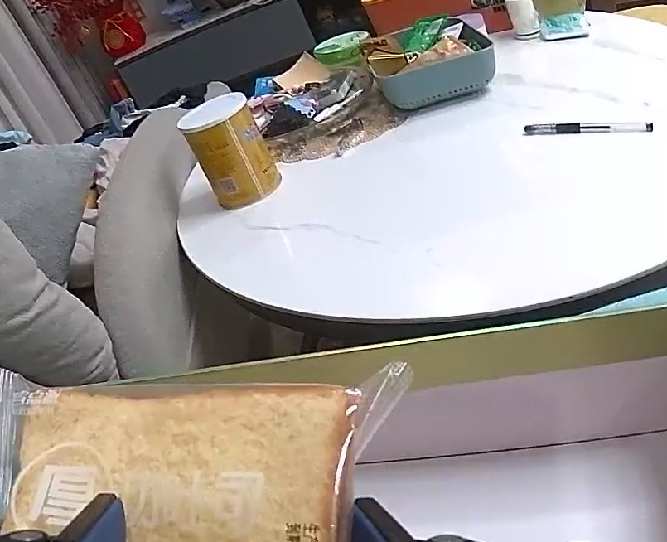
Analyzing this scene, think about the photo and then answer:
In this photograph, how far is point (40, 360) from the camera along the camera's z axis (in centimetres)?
43.6

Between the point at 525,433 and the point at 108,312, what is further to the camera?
the point at 108,312

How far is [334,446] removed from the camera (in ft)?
0.405

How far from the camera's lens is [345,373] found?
0.214 meters

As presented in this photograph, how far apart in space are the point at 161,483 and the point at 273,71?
6.429 feet

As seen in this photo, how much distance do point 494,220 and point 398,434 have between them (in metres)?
0.320

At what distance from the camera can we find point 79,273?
0.579 meters

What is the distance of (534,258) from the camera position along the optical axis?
0.456 m

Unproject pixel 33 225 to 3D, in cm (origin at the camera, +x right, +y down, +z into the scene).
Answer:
(-27.9, -5.0, 53.2)

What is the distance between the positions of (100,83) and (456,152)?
1.742m

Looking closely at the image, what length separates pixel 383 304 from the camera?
471 mm

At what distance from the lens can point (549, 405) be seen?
20.9 centimetres

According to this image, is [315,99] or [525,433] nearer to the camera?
[525,433]

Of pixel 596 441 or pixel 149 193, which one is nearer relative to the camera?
pixel 596 441

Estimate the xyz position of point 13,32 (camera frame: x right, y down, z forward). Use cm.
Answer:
(-98.6, -81.2, 169.7)

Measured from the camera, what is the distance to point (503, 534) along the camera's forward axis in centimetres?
20.1

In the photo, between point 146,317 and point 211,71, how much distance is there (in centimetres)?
155.1

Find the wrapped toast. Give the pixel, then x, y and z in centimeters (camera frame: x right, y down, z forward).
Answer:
[179,500], at (-3.3, 4.9, 12.2)
